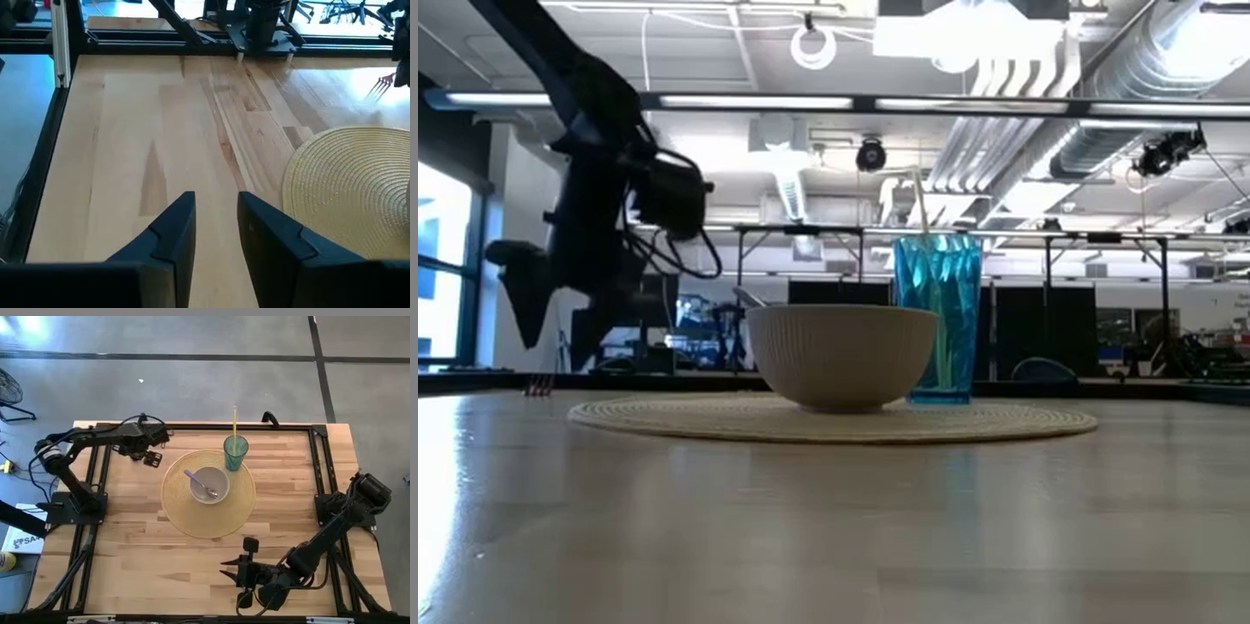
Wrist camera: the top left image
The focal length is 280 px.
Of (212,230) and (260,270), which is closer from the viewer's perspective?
(260,270)

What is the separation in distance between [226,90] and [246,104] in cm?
4.9

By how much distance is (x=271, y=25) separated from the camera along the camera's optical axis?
1.791 ft

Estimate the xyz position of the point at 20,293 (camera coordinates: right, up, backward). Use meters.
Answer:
(-0.024, -0.018, -0.035)

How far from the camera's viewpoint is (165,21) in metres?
0.61

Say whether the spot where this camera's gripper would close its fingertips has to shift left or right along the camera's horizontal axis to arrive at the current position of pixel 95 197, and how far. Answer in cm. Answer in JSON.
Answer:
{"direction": "left", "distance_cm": 12.6}

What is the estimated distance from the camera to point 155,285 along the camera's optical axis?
4.2 cm

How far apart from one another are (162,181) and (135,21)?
1.440ft

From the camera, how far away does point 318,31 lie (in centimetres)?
66.0

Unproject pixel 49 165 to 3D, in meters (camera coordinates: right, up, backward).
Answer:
(-0.184, -0.014, -0.319)

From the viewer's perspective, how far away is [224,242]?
28.0 cm

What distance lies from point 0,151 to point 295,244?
37.6cm

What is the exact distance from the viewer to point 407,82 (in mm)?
425

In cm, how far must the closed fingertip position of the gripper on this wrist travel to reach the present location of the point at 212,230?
18.8

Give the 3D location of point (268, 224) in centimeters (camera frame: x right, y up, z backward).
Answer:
(1.7, -1.9, -7.7)

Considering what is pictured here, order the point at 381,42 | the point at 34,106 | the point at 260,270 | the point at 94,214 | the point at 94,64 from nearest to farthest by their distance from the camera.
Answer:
the point at 260,270
the point at 94,214
the point at 34,106
the point at 94,64
the point at 381,42

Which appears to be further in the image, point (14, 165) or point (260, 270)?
point (14, 165)

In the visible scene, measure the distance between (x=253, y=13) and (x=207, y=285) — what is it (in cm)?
50.1

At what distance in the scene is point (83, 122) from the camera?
14.84 inches

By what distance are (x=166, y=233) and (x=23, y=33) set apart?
58.7 cm

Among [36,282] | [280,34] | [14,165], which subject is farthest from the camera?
[280,34]

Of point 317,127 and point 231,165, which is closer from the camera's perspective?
point 231,165

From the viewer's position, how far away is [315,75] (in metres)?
0.55

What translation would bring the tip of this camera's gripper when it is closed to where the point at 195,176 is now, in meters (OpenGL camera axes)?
(-0.018, -0.009, -0.224)

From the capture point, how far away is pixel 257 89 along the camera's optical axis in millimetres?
489

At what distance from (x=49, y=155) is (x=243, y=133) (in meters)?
0.26

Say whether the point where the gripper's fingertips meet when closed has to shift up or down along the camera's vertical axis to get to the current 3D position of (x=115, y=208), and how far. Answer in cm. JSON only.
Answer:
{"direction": "down", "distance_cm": 3.9}
